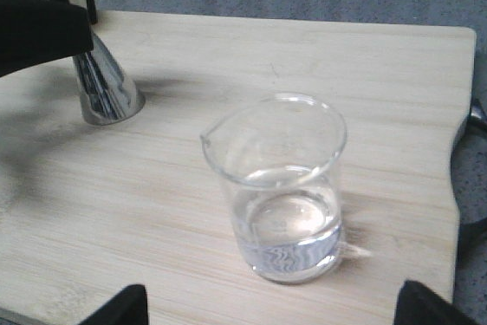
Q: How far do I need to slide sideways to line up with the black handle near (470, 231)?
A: Right by 0.084 m
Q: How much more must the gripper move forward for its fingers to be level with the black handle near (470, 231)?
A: ~0.069 m
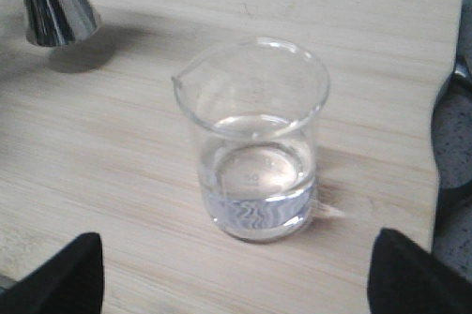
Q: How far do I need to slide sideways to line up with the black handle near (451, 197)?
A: Right by 0.085 m
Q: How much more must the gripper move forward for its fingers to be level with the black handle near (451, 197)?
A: ~0.069 m
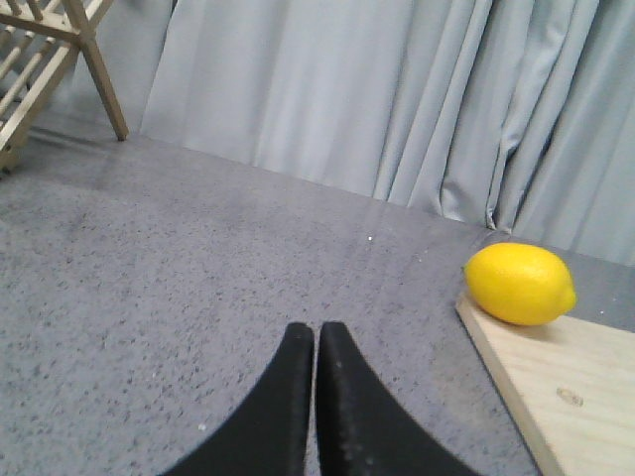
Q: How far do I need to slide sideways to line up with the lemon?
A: Right by 0.166 m
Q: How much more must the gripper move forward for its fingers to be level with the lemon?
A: ~0.251 m
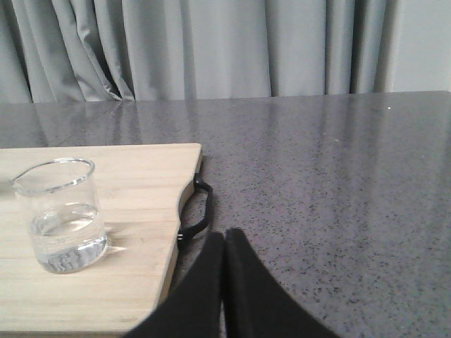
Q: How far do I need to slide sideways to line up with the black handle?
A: Left by 0.029 m
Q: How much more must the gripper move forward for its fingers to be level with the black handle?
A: ~0.131 m
